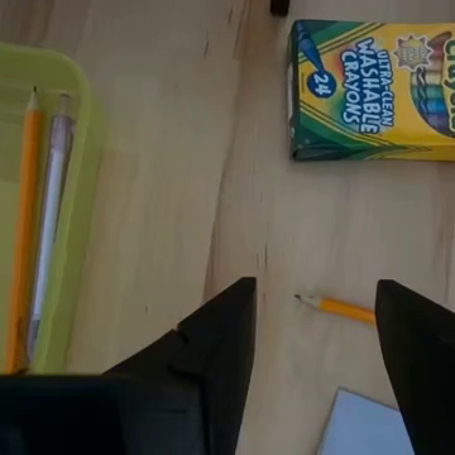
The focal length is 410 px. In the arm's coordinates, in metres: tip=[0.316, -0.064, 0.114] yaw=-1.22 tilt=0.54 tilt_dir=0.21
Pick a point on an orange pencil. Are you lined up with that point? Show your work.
Orange pencil: pixel (336, 307)
Spot straight below the gripper: (288, 305)
Offset right in the image ≈ 0.026 m
Offset up in the image ≈ -0.001 m
Image right, in the arm's axes = (cos(yaw), sin(yaw)) = (cos(-1.22), sin(-1.22)) = (0.344, -0.939)
Image up, in the arm's axes = (-sin(yaw), cos(yaw)) = (0.939, 0.344)
Move = offset right × image right + offset up × image up = 0.026 × (0.344, -0.939) + (-0.001) × (0.939, 0.344) = (0.008, -0.025) m
Target = tip + move = (0.316, -0.064) + (0.008, -0.025) = (0.324, -0.089) m
Length of the move = √(0.008² + (-0.025)²) = 0.026 m
Lined up (within 0.02 m)? 0.026 ≥ 0.02, so no
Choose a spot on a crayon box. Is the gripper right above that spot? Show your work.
Crayon box: pixel (386, 92)
Spot straight below the gripper: (288, 305)
Offset right in the image ≈ 0.051 m
Offset up in the image ≈ 0.114 m
Image right, in the arm's axes = (cos(yaw), sin(yaw)) = (cos(-1.22), sin(-1.22)) = (0.344, -0.939)
Image up, in the arm's axes = (-sin(yaw), cos(yaw)) = (0.939, 0.344)
Move = offset right × image right + offset up × image up = 0.051 × (0.344, -0.939) + 0.114 × (0.939, 0.344) = (0.125, -0.009) m
Target = tip + move = (0.316, -0.064) + (0.125, -0.009) = (0.441, -0.073) m
Length of the move = √(0.125² + (-0.009)²) = 0.125 m
Lined up (within 0.02 m)? 0.125 ≥ 0.02, so no
